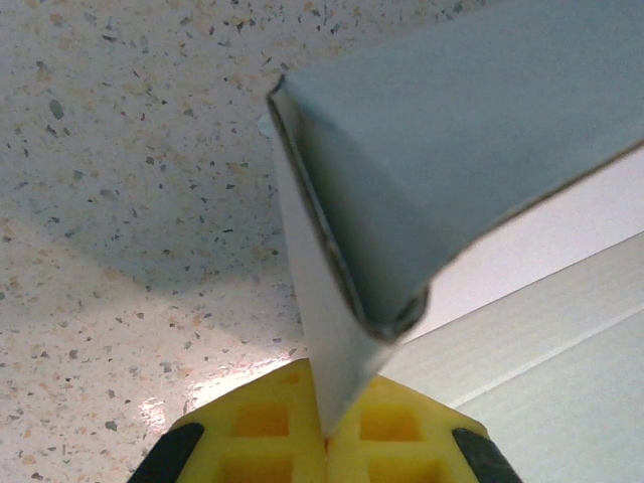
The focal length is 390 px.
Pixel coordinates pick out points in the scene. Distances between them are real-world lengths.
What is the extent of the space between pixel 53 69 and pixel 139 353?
0.09 m

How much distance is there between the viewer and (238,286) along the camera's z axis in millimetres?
138

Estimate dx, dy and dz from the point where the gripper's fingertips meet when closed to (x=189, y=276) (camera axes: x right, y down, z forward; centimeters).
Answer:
(-4.6, -2.2, 4.0)

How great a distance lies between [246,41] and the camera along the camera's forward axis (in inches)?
4.99

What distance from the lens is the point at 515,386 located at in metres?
0.17

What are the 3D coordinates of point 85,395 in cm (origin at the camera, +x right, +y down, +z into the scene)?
(-8.0, 5.2, 13.1)

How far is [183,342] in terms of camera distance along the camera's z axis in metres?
0.14

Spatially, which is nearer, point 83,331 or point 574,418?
point 83,331

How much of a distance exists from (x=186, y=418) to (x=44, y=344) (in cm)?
8.9

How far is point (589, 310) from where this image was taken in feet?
0.56

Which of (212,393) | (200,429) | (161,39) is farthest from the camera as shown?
(212,393)

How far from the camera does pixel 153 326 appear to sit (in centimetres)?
13.3

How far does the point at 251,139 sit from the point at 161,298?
6.2 cm

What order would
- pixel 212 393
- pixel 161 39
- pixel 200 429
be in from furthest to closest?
pixel 212 393 → pixel 161 39 → pixel 200 429

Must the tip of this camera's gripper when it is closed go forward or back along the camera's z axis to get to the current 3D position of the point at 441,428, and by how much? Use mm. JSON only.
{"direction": "back", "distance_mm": 31}

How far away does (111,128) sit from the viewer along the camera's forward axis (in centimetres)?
12.1

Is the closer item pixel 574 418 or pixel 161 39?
pixel 161 39

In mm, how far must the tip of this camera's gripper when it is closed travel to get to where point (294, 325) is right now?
53

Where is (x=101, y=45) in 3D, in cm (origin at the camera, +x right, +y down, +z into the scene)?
(-6.7, -5.9, 11.7)

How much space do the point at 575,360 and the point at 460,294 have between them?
6.7 centimetres

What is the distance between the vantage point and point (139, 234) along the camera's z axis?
0.418 ft

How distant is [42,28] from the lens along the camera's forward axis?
11.3cm

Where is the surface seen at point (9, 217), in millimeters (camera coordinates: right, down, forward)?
(-95, -7, 118)

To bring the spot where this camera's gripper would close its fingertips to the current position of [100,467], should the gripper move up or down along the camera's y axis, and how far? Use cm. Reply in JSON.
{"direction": "down", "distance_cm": 4.5}

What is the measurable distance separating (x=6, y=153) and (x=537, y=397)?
0.714 ft

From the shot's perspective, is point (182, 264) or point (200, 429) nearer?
point (200, 429)

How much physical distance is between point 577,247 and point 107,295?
0.18m
